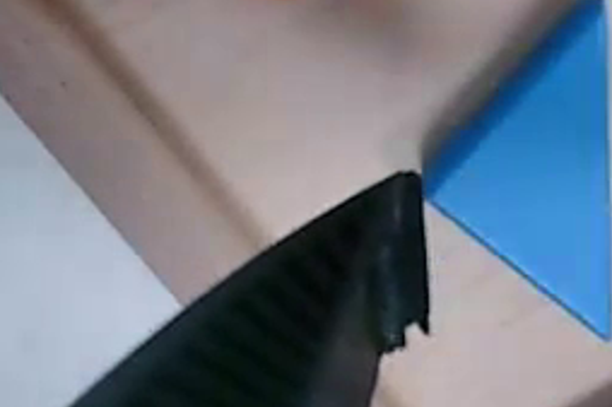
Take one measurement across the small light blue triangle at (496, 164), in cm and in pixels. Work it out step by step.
Actual span ~ 2.5 cm
Edge pixels: (425, 164), (610, 164)
Span in the image = 610 - 425 = 185 px
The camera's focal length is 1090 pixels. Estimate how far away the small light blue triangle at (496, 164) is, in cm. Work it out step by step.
Depth = focal length * actual span / span in the image = 1090 * 2.5 / 185 = 14.7 cm
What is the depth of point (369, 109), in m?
0.150
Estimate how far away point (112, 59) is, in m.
0.145
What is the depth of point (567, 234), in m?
0.151
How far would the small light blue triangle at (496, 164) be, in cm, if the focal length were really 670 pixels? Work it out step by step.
Depth = focal length * actual span / span in the image = 670 * 2.5 / 185 = 9.1 cm
